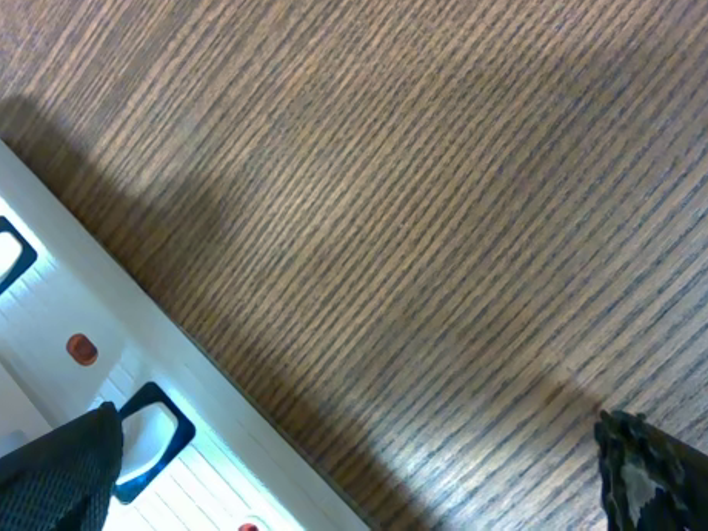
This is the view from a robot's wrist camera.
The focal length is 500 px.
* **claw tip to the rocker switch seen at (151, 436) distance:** 0.044 meters
